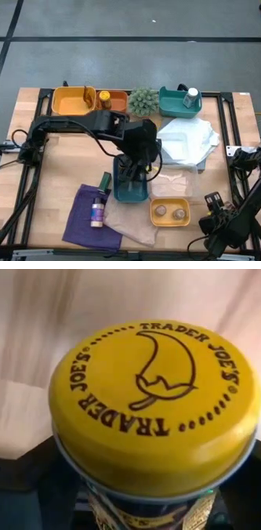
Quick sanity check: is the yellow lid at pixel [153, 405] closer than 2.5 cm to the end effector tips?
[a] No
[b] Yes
a
